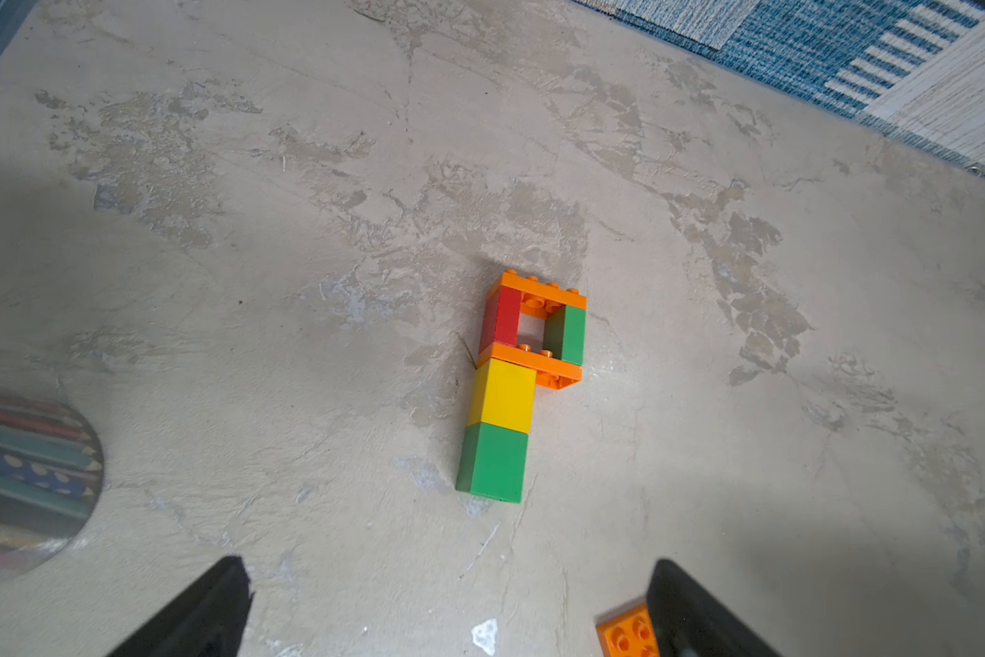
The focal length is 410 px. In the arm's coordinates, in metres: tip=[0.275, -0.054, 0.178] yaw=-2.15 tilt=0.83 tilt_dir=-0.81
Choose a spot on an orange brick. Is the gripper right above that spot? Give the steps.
Orange brick: pixel (626, 632)
Going straight down, the gripper lands at: (382, 532)
Gap right in the image ≈ 0.152 m
Gap up in the image ≈ -0.055 m
Image right, in the arm's axes = (cos(yaw), sin(yaw)) = (cos(-2.15), sin(-2.15)) = (-0.547, -0.837)
Image up, in the arm's axes = (-sin(yaw), cos(yaw)) = (0.837, -0.547)
Move = gap right · image right + gap up · image up = 0.152 · (-0.547, -0.837) + (-0.055) · (0.837, -0.547) = (-0.129, -0.097) m
Goal = tip + move = (0.275, -0.054) + (-0.129, -0.097) = (0.146, -0.151) m
Distance to move = √((-0.129)² + (-0.097)²) = 0.161 m
Lined up (within 0.02 m)? 0.161 ≥ 0.02, so no
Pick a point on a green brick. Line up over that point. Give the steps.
Green brick: pixel (492, 462)
Going straight down, the gripper lands at: (382, 532)
Gap right in the image ≈ 0.058 m
Gap up in the image ≈ 0.037 m
Image right, in the arm's axes = (cos(yaw), sin(yaw)) = (cos(-2.15), sin(-2.15)) = (-0.547, -0.837)
Image up, in the arm's axes = (-sin(yaw), cos(yaw)) = (0.837, -0.547)
Move = gap right · image right + gap up · image up = 0.058 · (-0.547, -0.837) + 0.037 · (0.837, -0.547) = (-0.001, -0.069) m
Goal = tip + move = (0.275, -0.054) + (-0.001, -0.069) = (0.274, -0.123) m
Distance to move = √((-0.001)² + (-0.069)²) = 0.069 m
Lined up already (within 0.02 m)? 0.069 ≥ 0.02, so no
